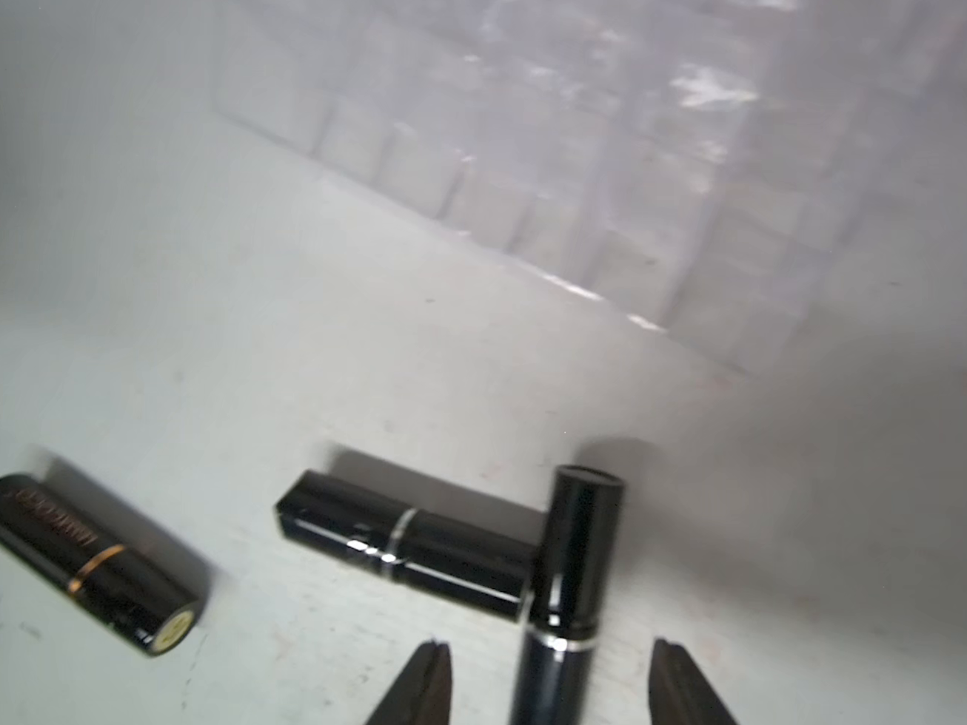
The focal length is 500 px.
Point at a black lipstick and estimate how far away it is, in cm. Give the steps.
Pixel: (577, 539)
Edges: (525, 616), (598, 629)
Size in pixels = sqrt((598 - 525)^2 + (629 - 616)^2) = 74 px
True size: about 1.9 cm
Distance from the camera = focal length * true size / size in pixels = 500 * 1.9 / 74 = 12.8 cm
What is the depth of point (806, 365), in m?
0.138
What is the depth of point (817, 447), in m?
0.138
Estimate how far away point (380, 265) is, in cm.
15.8
